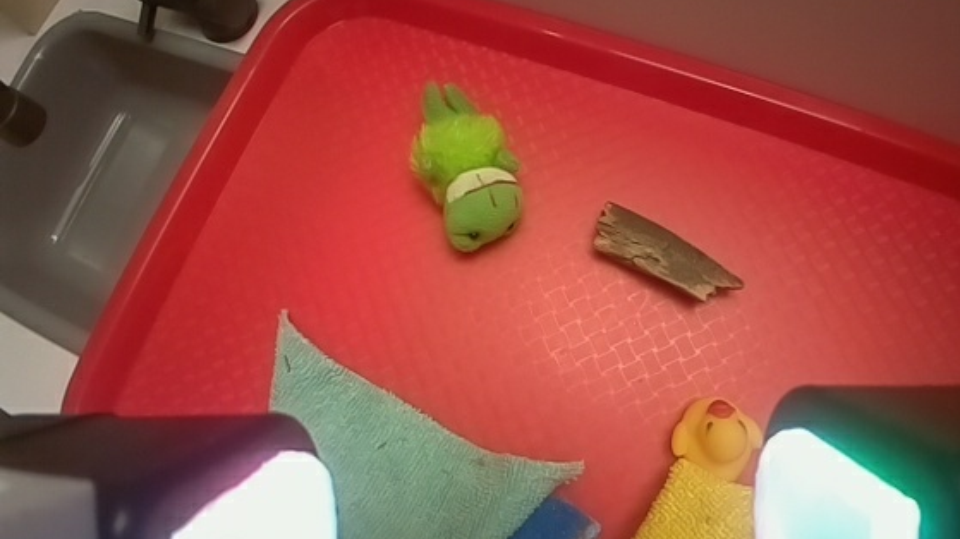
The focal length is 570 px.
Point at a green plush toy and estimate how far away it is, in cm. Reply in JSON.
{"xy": [464, 160], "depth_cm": 24.2}
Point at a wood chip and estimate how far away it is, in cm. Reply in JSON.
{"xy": [627, 237], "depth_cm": 24.5}
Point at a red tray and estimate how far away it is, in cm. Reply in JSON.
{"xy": [899, 258], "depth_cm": 24.8}
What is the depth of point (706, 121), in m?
0.273
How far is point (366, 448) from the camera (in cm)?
23.1
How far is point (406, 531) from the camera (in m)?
0.215
